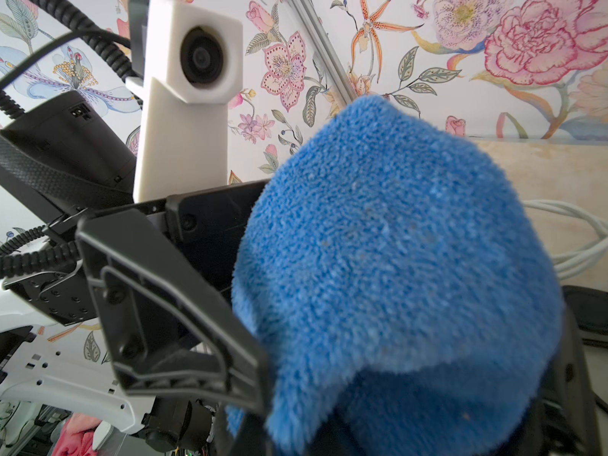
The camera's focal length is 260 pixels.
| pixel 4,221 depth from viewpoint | 0.534 m |
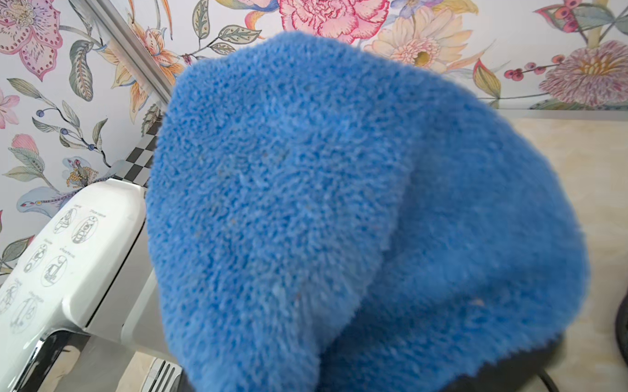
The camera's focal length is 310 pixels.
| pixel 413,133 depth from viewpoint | 0.067 m |
